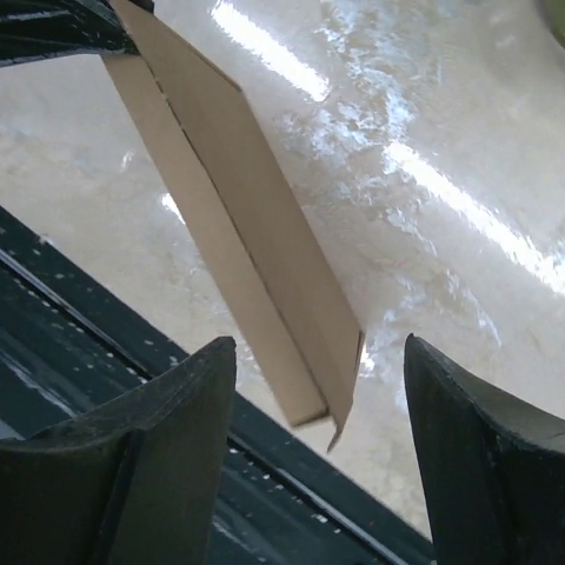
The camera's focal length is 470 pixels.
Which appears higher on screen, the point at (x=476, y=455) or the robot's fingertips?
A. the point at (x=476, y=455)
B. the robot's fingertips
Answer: B
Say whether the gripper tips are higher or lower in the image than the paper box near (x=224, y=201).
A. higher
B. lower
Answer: B
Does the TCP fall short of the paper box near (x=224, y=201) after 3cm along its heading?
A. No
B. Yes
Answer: B
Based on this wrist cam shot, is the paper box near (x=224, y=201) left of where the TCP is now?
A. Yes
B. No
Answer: A
